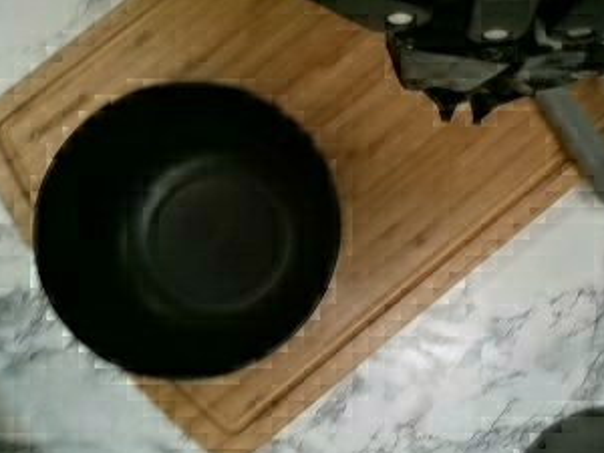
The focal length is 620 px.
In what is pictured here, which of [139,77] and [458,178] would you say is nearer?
[458,178]

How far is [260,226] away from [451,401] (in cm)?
16.9

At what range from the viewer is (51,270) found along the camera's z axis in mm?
356

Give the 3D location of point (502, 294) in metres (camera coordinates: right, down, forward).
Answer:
(0.132, 0.045, 0.401)

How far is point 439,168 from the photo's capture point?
40.0 cm

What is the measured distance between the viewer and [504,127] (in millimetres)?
398

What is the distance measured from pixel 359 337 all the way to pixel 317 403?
55 millimetres

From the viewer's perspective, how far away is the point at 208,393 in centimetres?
39.9

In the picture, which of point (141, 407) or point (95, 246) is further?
point (141, 407)

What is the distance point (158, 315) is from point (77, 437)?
0.105 meters

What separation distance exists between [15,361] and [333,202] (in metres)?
0.250

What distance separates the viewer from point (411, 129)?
406 millimetres

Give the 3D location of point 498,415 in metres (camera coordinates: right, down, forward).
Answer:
(0.127, 0.122, 0.395)

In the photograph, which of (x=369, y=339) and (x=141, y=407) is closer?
(x=369, y=339)

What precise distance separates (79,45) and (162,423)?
26.3cm

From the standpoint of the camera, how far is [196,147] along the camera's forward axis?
40.9 centimetres

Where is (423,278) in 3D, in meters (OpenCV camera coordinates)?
(0.078, 0.034, 0.393)

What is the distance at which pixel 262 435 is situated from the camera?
0.392 m

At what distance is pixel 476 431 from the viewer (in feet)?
1.299

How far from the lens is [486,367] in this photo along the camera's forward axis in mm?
398

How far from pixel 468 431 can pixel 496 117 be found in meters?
0.205
